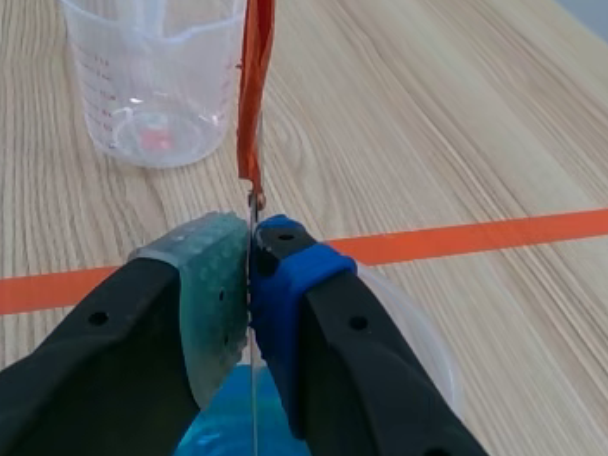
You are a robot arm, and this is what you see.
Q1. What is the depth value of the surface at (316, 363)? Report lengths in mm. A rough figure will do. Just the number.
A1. 93

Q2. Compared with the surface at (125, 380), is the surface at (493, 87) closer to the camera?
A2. no

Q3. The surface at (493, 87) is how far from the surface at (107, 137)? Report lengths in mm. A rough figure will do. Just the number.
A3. 271

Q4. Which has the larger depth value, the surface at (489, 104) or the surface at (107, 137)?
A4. surface at (489, 104)

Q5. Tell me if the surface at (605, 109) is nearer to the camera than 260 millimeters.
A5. no

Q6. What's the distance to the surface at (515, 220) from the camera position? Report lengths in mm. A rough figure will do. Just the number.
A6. 367

